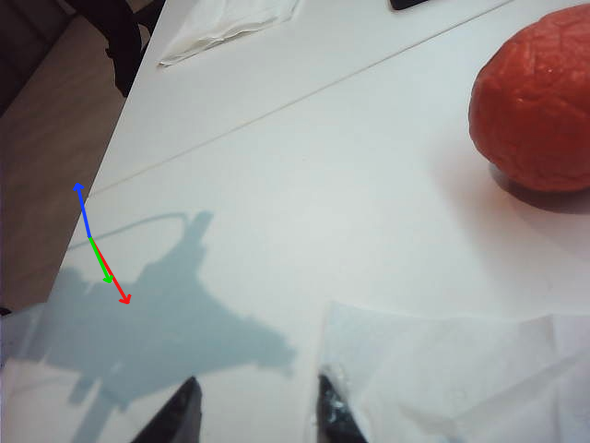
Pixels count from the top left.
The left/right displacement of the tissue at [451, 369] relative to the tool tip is 67 mm right.
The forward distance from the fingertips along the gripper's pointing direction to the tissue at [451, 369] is 50 mm.
